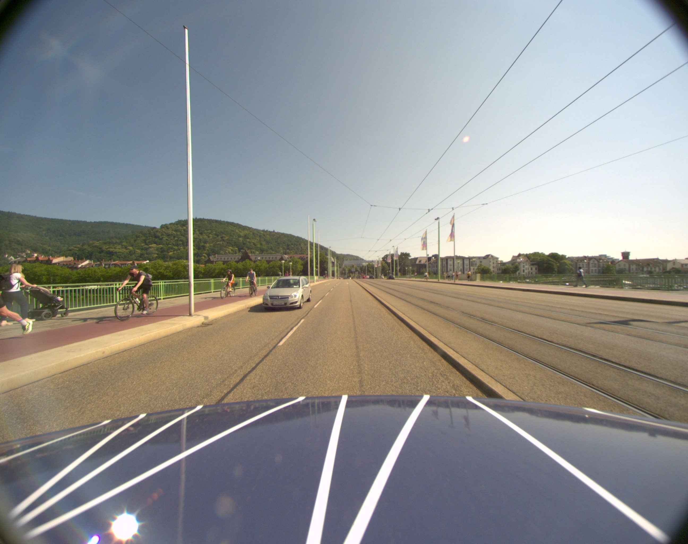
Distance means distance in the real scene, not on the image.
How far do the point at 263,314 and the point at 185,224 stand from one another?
4.46 meters

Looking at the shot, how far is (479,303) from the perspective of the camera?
37.9 ft

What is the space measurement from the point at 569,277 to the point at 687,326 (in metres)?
18.1

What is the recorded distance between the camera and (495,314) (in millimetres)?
8647

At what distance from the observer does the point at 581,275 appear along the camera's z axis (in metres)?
19.9

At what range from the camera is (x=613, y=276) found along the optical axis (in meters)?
18.2

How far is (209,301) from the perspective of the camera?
1338cm

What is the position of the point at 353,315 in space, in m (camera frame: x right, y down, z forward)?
(0.30, 1.60, 9.48)

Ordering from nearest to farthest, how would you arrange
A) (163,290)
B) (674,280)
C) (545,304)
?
(545,304)
(163,290)
(674,280)

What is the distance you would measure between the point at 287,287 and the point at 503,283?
84.5 feet

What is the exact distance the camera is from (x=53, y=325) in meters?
7.41

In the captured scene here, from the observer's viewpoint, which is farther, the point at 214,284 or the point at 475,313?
the point at 214,284

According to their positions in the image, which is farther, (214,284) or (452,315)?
(214,284)

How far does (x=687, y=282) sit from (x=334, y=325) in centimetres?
2146

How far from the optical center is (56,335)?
6.22 meters

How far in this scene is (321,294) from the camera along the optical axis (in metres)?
19.0

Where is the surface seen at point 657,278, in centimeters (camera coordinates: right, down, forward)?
(2007, 23, 1553)

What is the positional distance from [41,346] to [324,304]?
9.45m

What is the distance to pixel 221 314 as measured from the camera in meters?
9.41

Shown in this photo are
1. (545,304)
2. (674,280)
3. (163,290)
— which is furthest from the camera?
(674,280)

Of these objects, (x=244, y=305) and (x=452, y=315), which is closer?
(x=452, y=315)

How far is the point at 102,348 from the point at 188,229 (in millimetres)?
4405

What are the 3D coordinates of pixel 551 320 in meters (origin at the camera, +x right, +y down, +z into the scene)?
(6.39, 1.40, 7.48)
